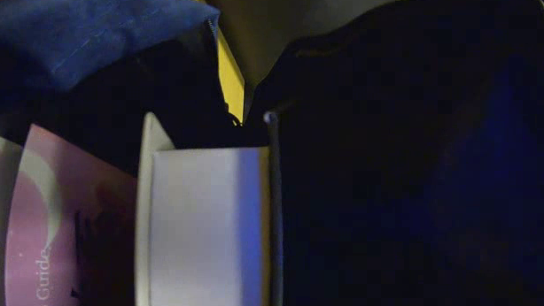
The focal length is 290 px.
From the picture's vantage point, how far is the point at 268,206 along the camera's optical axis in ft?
0.199

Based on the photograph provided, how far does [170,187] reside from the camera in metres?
0.060

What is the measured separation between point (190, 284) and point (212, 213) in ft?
0.061

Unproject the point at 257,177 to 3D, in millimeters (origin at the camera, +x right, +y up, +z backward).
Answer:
(-3, -6, -62)

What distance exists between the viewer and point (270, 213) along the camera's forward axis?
60 mm

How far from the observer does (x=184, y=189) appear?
0.197ft

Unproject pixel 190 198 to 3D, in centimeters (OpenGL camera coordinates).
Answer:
(-1.8, -1.1, -6.0)

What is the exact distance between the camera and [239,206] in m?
0.060

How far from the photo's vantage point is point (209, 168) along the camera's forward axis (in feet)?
0.203

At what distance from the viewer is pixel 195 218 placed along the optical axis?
5.9cm

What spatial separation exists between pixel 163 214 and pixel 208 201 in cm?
1.1

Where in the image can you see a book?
(203, 273)

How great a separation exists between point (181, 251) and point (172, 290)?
0.034ft

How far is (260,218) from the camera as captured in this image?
60mm

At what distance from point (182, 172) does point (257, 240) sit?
24mm
